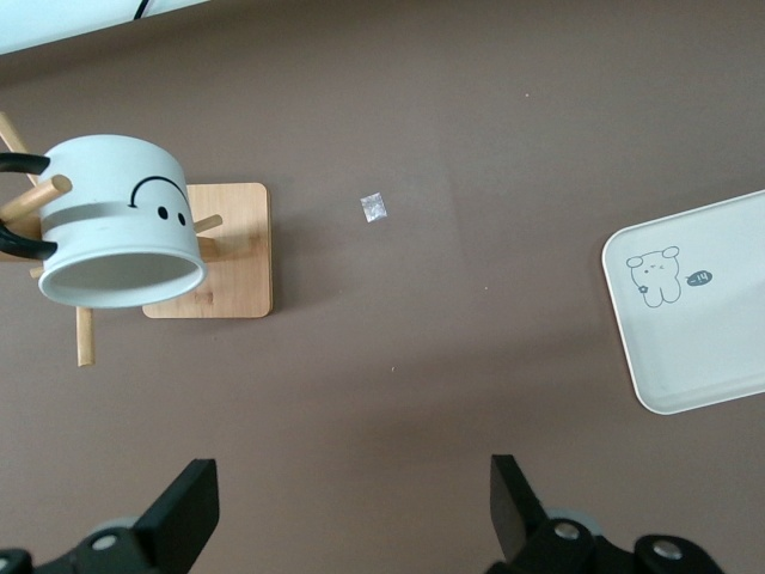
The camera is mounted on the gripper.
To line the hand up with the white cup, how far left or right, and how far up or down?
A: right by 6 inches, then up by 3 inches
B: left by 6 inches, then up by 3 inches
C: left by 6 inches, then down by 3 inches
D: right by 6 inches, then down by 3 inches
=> B
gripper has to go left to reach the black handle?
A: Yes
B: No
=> A
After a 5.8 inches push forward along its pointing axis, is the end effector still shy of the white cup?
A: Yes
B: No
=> B
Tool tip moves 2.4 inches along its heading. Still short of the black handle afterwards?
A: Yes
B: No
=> A
